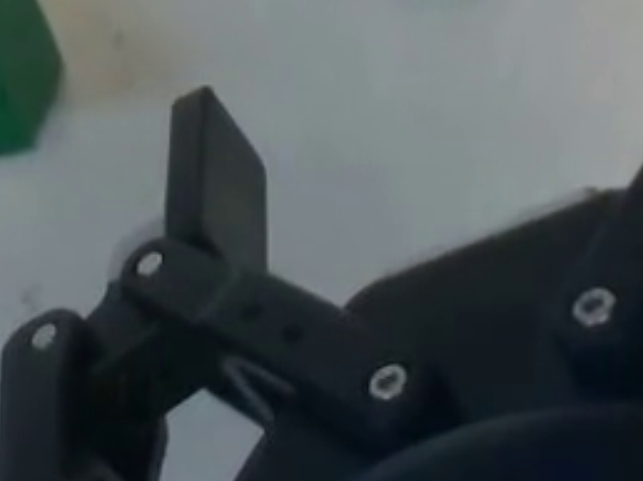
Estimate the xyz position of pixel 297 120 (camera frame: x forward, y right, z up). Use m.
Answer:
(0.484, -0.008, 0.038)

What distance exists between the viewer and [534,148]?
0.486 meters

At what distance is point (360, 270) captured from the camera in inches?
20.49

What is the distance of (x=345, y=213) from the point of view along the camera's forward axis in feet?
1.661

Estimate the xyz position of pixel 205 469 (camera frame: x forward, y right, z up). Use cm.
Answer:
(58.8, -4.5, -8.9)

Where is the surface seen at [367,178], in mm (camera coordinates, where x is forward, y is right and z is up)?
(497, 15, 20)

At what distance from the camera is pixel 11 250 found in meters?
0.526

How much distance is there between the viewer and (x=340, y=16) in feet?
1.510

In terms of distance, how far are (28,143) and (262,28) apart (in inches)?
3.21

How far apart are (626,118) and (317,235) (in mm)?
109

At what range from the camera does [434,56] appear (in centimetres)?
46.7

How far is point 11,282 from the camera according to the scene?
53.5cm

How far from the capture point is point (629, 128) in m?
0.480

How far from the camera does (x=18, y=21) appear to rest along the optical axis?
17.51 inches
